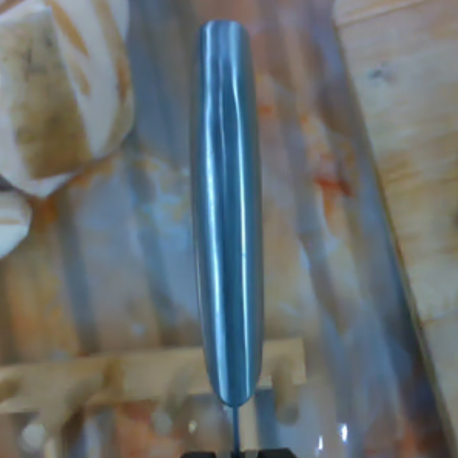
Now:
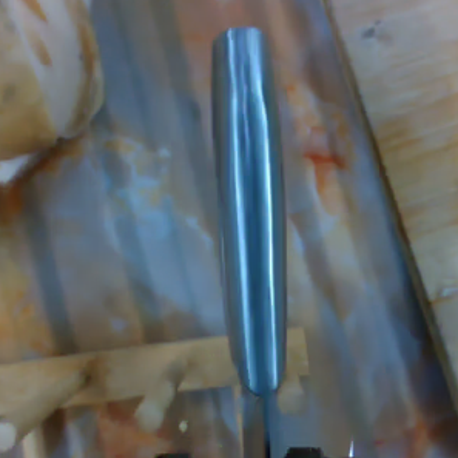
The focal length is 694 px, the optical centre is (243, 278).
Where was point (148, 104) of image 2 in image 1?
[174, 130]
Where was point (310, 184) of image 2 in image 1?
[318, 207]
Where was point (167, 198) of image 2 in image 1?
[187, 216]
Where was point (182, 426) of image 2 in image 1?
[191, 427]
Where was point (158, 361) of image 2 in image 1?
[169, 365]
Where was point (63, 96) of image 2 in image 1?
[99, 122]
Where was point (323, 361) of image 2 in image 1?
[322, 372]
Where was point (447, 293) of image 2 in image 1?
[438, 316]
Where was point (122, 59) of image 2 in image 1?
[152, 89]
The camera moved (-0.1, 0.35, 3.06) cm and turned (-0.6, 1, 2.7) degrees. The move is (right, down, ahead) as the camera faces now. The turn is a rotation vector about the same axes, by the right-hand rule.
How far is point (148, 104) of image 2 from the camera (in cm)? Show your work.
Same point in image 1: (174, 130)
Lens distortion: small
Without the rotation = (174, 130) rotated by (0.6, -1, -2.7) degrees = (154, 126)
Shift in y = 126 − 104 = 22 px
Pixels from centre = 126 − 278 = -152 px
Depth = (focal length × move down − pixels from centre × move ahead) / shift = (694 × 0.35 − (-152) × 3.06) / 22 = (242.9 − (-465.12)) / 22 = 708.02 / 22 = 32.2 cm
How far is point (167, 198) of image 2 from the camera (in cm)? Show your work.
Same point in image 1: (187, 216)
Lens distortion: small
Without the rotation = (187, 216) rotated by (0.6, -1, -2.7) degrees = (172, 212)
Shift in y = 212 − 198 = 14 px
Pixels from centre = 212 − 278 = -66 px
Depth = (focal length × move down − pixels from centre × move ahead) / shift = (694 × 0.35 − (-66) × 3.06) / 14 = (242.9 − (-201.96)) / 14 = 444.86 / 14 = 31.8 cm
